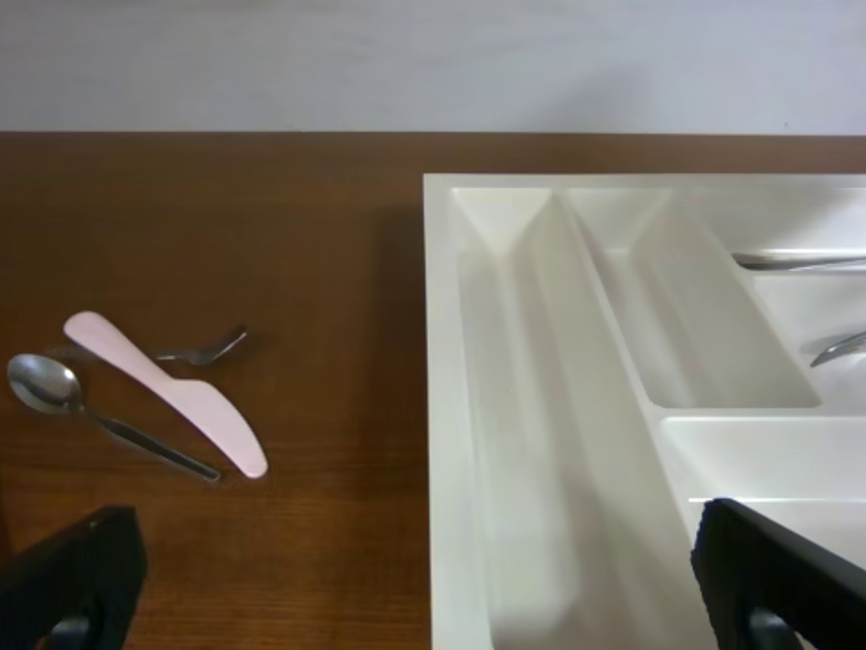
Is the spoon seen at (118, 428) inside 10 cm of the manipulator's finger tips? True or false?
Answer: False
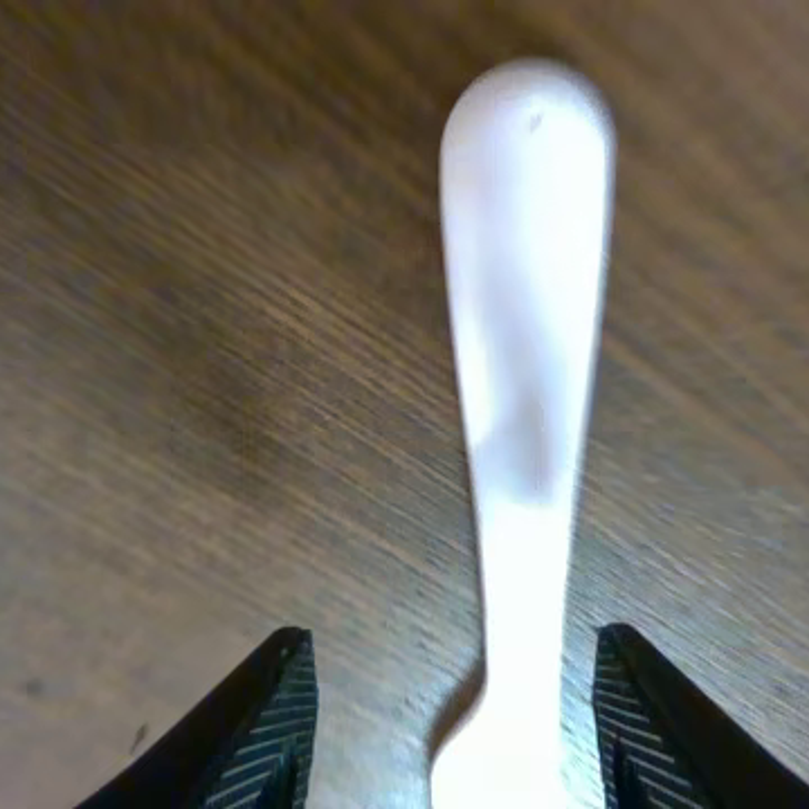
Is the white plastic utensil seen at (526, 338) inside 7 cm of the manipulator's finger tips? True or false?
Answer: True
